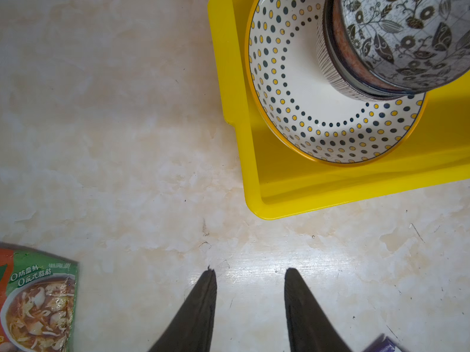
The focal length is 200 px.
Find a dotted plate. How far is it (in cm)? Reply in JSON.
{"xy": [343, 131], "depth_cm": 22.9}
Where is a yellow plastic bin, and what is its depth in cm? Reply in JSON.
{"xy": [469, 139], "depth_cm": 28.1}
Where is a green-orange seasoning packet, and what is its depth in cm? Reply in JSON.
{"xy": [18, 286], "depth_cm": 22.2}
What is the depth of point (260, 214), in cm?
16.1
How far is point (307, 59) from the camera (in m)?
0.222
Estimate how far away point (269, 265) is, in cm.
26.3
